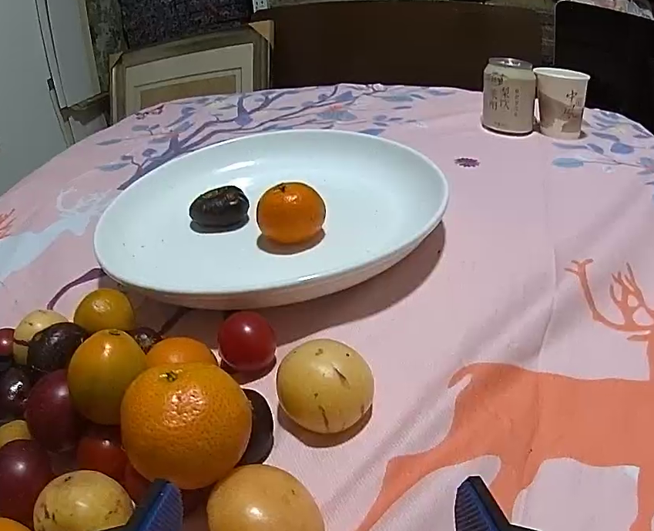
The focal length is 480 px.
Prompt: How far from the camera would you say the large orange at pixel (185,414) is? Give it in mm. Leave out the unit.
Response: 138

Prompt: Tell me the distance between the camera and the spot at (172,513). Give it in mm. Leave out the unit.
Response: 99

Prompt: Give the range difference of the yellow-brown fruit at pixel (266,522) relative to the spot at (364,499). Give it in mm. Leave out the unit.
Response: -34

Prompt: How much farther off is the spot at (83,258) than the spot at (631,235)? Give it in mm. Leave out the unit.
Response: 52

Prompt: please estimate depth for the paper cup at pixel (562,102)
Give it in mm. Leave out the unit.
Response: 505

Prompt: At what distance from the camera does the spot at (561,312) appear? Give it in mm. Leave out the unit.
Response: 239

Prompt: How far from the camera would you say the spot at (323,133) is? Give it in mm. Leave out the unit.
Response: 437

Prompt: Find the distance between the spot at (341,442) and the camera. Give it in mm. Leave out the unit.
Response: 192

